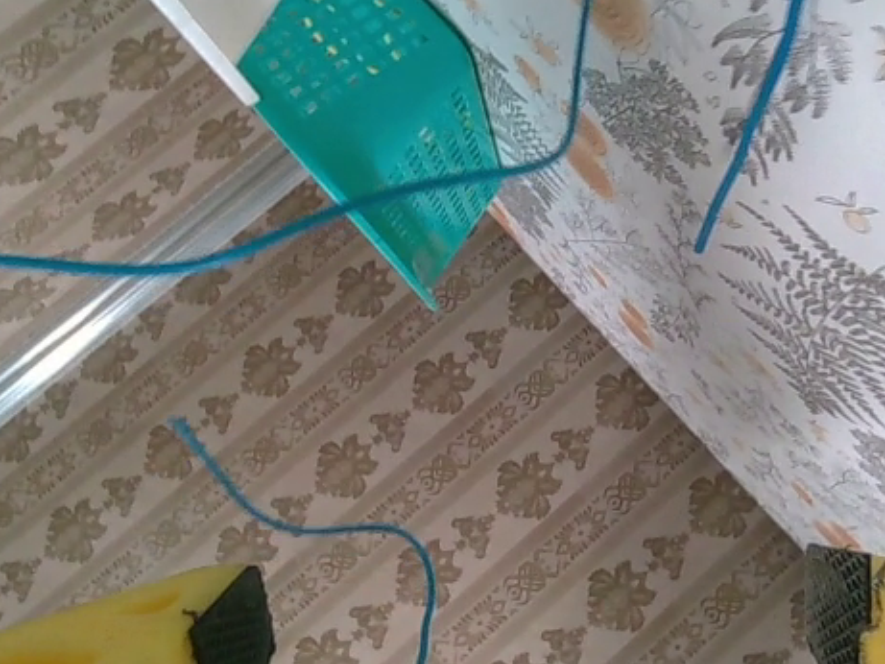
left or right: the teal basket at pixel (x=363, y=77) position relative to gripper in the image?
left

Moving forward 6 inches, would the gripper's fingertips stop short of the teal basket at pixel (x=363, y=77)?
Yes.

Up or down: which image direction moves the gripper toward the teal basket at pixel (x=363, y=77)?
up

